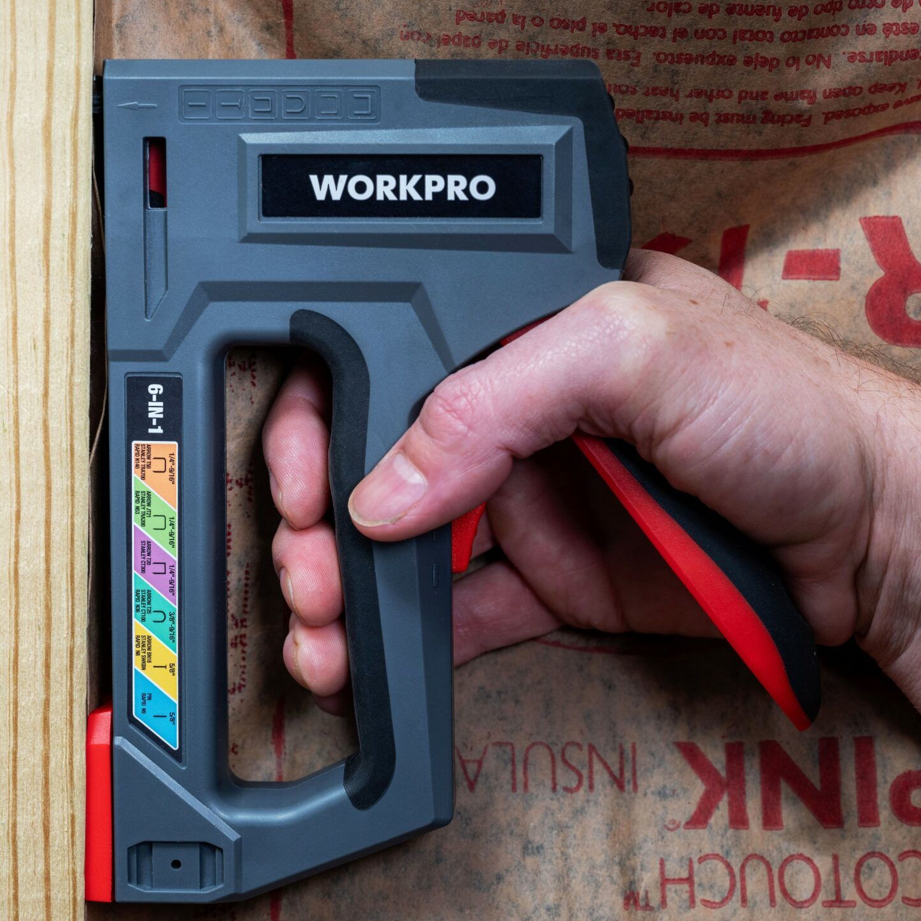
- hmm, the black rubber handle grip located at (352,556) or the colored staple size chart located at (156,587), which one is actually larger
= black rubber handle grip
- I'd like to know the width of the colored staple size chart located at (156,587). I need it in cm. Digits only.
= 0.9
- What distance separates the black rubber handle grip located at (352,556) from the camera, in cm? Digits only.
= 24.4
